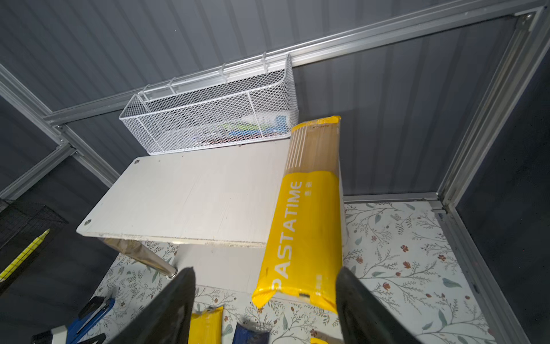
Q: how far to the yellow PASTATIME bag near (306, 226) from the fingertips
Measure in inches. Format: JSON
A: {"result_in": 5.2}
